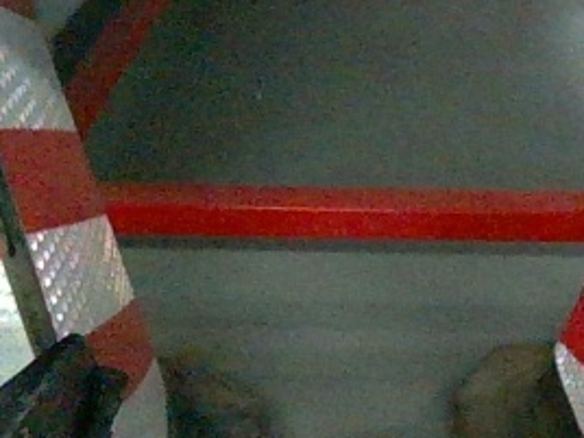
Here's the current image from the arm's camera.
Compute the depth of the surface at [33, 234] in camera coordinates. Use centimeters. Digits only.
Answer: 47.1
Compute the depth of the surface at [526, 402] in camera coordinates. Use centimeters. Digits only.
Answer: 78.4
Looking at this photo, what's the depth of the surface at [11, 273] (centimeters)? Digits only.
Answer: 45.6
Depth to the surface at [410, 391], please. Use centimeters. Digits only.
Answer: 85.1
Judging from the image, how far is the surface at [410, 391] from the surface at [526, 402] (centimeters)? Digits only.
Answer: 11.7
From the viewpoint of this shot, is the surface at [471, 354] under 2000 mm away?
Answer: yes
